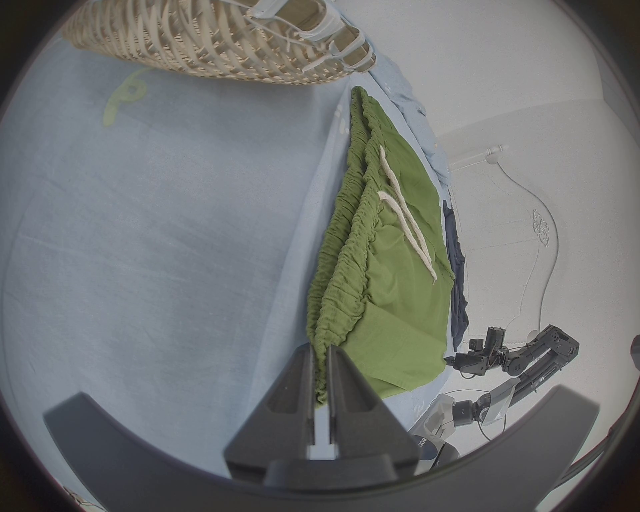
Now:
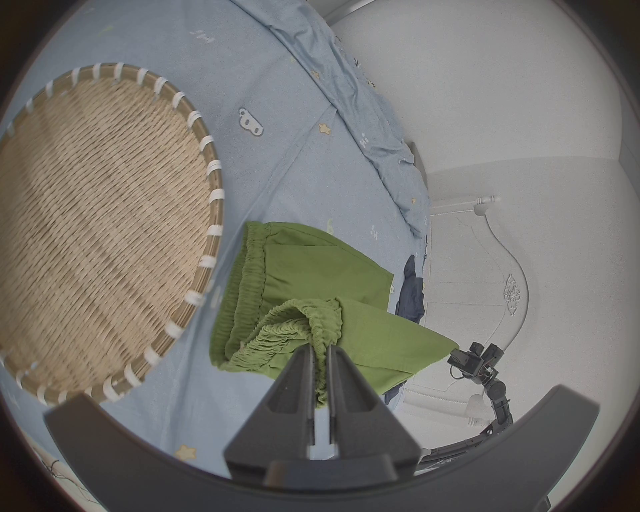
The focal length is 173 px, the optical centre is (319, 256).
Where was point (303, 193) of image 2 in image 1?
hidden
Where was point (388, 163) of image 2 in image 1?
[410, 108]
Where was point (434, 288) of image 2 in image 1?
[469, 236]
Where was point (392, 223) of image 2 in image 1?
[424, 161]
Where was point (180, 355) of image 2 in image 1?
[312, 166]
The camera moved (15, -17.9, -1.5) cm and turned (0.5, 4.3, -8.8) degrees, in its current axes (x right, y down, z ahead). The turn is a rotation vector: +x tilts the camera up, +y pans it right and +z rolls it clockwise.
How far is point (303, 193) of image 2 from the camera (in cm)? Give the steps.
Match in image 1: hidden, so can't triangulate
Depth ≈ 29.3 cm
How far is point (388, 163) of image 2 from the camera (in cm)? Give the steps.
Match in image 1: (410, 108)
Lens distortion: too large to triangulate
Depth ≈ 53.2 cm
